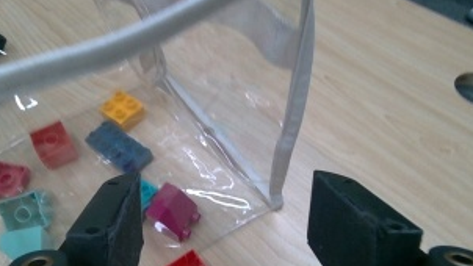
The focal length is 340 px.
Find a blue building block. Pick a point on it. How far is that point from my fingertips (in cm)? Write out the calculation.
Where the fingertips would meet: pixel (223, 192), depth ≈ 11.2 cm
Blue building block: pixel (129, 155), depth ≈ 31.8 cm
Forward = object depth - fingertip depth = 31.8 - 11.2 = 20.6 cm
Right of the fingertips ≈ -7.2 cm
Down from the fingertips ≈ -2.2 cm
Straight-line distance = √(forward² + right² + down²) = √(20.6² + (-7.2)² + (-2.2)²) = 21.9 cm
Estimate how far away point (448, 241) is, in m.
0.275
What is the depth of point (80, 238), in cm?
7.0
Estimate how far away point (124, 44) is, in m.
0.110
